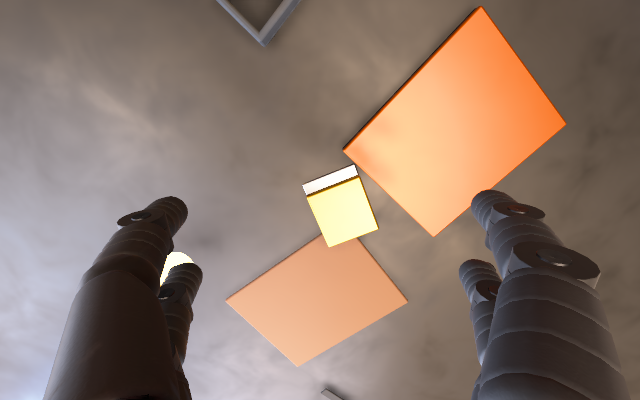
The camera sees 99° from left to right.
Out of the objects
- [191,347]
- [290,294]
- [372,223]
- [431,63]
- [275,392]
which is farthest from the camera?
[275,392]

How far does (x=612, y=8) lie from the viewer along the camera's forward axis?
20.2 centimetres

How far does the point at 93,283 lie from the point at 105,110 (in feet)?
0.70

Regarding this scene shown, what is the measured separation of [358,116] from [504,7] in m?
0.13

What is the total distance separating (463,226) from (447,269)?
4.9cm

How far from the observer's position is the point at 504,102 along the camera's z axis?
213mm

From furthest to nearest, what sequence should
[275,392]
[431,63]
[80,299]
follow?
[275,392] → [431,63] → [80,299]

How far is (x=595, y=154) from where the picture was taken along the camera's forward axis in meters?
0.24

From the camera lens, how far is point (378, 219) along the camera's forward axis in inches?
10.08

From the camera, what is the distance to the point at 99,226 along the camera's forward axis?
252 mm

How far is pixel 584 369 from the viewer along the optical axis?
4.2 cm

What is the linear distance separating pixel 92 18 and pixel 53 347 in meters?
0.34

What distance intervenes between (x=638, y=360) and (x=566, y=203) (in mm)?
253

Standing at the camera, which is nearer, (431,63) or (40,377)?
(431,63)

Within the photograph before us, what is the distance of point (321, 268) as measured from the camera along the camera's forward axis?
26.8 centimetres

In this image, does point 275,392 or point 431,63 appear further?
point 275,392

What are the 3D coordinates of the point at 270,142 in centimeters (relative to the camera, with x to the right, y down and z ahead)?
(-4.2, -4.8, 22.9)

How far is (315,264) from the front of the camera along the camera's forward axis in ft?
0.88

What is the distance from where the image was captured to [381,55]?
20.9 cm

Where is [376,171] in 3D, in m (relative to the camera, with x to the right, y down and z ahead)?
(0.048, -0.024, 0.230)

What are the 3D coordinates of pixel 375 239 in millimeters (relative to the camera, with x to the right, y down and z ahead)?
(54, 38, 263)

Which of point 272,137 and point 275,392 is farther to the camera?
point 275,392

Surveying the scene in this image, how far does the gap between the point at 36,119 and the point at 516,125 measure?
0.39m
